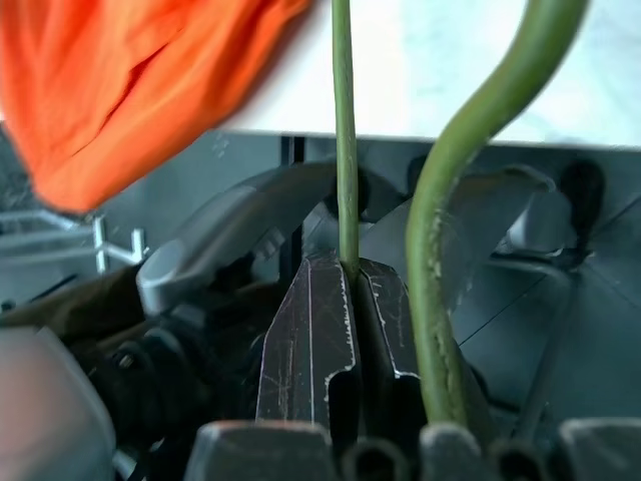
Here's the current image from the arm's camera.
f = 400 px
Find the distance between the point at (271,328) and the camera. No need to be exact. 3 in
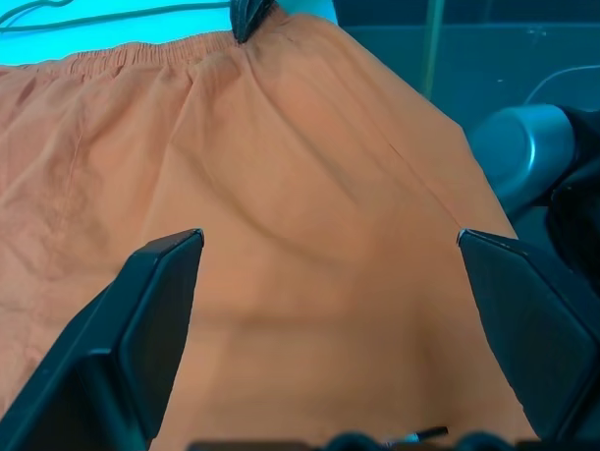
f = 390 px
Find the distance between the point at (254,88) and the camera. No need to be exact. 11 in
